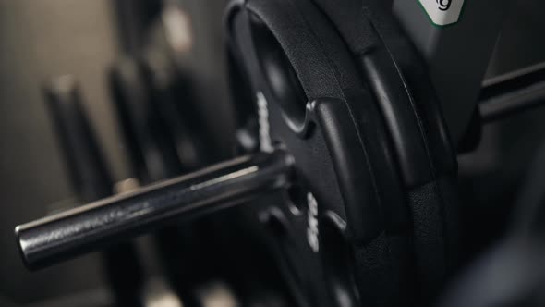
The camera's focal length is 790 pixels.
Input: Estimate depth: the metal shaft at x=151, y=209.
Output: 72.8 cm
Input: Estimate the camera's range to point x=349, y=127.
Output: 64.2 cm
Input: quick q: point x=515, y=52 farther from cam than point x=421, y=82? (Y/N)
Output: Y
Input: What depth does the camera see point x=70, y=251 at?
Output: 71.3 cm
